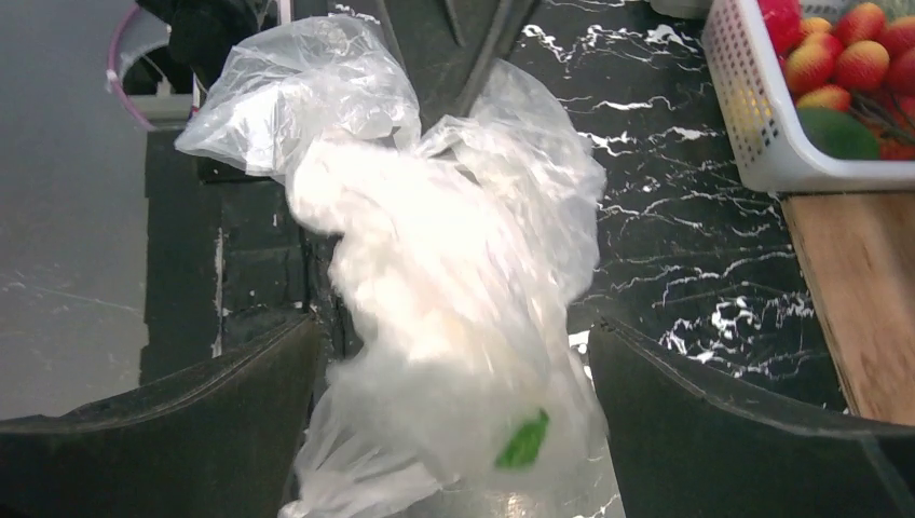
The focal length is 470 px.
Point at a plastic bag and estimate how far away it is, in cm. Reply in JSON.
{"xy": [313, 78], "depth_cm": 14.7}
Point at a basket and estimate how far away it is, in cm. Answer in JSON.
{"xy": [782, 166], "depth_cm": 38.5}
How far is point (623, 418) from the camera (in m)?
0.116
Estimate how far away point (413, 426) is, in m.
0.113
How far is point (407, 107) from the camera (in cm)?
14.6
